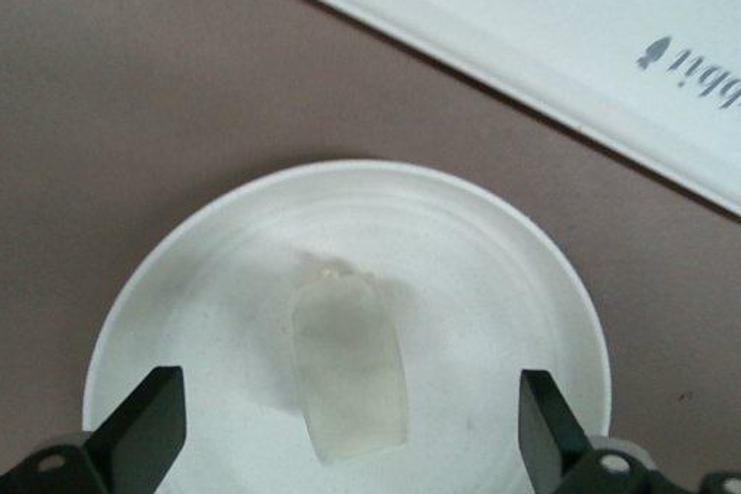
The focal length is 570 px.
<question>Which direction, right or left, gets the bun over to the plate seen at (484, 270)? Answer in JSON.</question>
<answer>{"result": "right"}</answer>
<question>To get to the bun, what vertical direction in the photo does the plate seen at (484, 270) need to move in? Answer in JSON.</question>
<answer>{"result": "down"}</answer>
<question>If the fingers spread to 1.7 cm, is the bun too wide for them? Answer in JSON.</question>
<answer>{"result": true}</answer>
